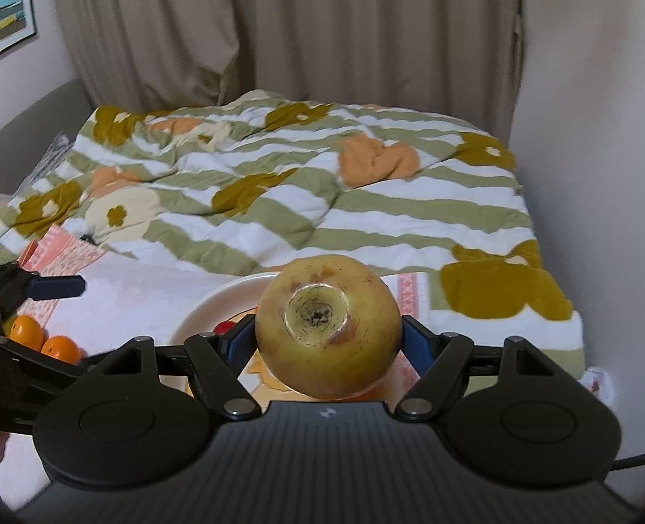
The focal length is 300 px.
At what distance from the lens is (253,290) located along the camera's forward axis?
272 millimetres

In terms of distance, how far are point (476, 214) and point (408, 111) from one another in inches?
23.41

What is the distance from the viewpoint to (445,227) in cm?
59.8

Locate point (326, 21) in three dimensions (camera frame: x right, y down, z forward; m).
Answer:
(-0.001, -0.885, 0.938)

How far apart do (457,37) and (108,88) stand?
5.574 ft

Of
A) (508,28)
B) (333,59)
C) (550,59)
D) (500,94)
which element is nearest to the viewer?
(550,59)

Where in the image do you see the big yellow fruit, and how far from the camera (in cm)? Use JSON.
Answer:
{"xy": [329, 325], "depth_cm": 10.6}

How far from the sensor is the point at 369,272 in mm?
120

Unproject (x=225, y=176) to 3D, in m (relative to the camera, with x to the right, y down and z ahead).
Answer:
(-0.268, -0.190, 0.756)

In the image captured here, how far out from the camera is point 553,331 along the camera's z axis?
0.32m

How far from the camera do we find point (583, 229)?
1.774ft

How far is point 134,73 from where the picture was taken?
3.521ft

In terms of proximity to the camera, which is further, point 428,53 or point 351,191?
point 428,53

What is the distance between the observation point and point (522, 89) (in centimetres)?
80.5

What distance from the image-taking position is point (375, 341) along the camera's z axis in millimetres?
106

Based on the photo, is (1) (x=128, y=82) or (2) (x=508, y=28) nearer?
(2) (x=508, y=28)

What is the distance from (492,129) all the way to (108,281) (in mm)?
1329

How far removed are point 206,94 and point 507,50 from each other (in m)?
1.27
